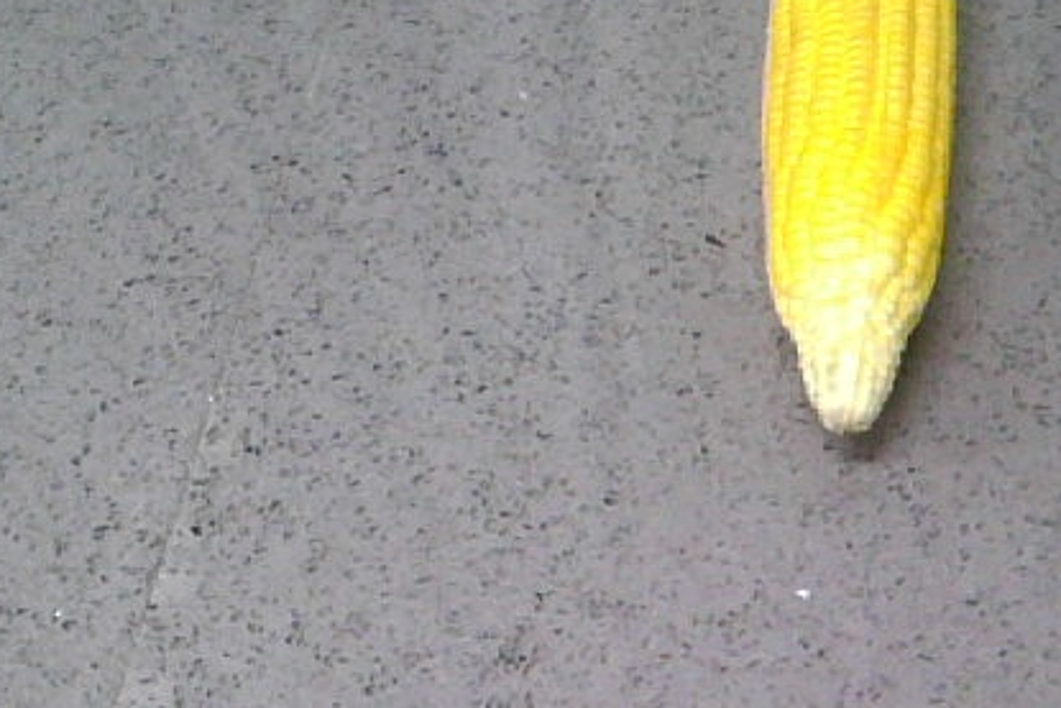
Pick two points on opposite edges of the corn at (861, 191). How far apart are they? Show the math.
Actual size ≈ 4.4 cm
Edges: (765, 191), (944, 191)
Size in pixels = 944 - 765 = 179 px
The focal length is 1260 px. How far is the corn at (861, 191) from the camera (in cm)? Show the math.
Depth = focal length × actual size / size in pixels = 1260 × 4.4 / 179 = 31.0 cm
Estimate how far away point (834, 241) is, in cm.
29.4
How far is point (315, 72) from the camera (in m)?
0.38
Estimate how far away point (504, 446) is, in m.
0.31
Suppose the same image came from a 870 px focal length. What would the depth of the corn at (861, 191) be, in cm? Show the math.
Depth = focal length × actual size / size in pixels = 870 × 4.4 / 179 = 21.4 cm
